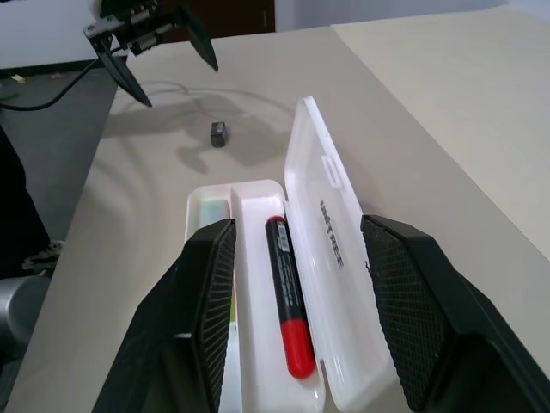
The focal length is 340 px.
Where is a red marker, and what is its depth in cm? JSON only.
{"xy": [296, 340], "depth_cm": 20.3}
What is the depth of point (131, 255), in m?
0.269
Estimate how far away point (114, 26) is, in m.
0.275
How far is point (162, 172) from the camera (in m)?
0.343
